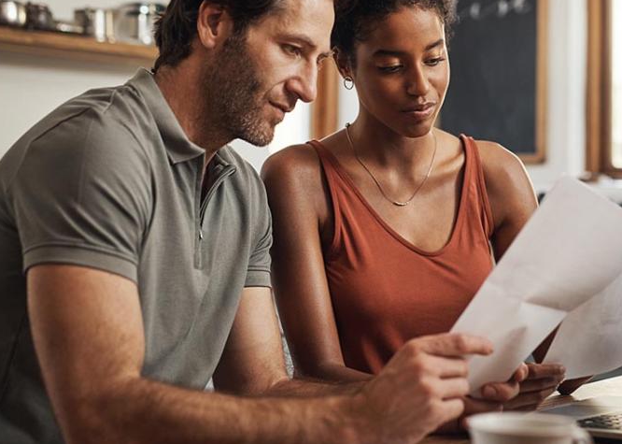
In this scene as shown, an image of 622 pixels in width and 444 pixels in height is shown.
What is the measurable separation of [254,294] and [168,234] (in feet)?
0.78

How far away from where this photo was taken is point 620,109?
5.28 metres

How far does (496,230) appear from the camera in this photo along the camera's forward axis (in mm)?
2088

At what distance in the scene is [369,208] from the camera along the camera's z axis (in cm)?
197

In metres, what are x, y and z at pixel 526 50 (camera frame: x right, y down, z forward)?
(0.91, -0.73, 5.28)

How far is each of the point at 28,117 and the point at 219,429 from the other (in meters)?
2.75

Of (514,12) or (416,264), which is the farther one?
(514,12)

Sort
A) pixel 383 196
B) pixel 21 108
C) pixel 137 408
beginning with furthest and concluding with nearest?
pixel 21 108, pixel 383 196, pixel 137 408

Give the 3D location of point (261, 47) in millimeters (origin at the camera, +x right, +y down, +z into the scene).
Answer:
(-66, -233, 1682)

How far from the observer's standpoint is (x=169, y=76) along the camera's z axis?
5.74ft

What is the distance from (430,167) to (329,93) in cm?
325

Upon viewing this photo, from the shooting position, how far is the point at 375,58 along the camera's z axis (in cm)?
190

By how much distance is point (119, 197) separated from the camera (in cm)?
147

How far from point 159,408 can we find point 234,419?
0.08 m

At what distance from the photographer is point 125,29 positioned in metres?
3.97

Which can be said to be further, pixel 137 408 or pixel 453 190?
pixel 453 190

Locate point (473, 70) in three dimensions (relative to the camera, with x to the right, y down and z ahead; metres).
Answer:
(0.70, -0.65, 5.39)

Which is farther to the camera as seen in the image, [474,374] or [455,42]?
[455,42]

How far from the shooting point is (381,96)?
191 centimetres

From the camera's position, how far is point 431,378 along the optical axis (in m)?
1.32

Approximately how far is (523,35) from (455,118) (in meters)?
0.47

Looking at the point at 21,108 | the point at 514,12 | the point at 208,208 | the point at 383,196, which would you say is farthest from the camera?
the point at 514,12

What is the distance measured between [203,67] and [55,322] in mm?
484
